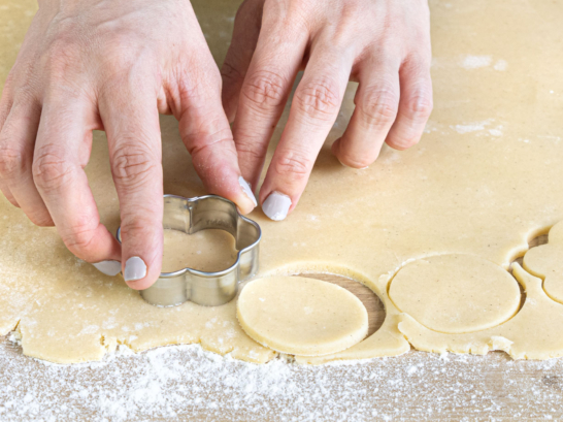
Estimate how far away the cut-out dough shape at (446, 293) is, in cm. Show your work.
Endpoints: (388, 293), (520, 293)
True size ≈ 5.0 cm
Size in the image = 520 − 388 = 132 px
Focal length ≈ 1840 px
Depth = focal length × true size / size in the image = 1840 × 5.0 / 132 = 69.7 cm
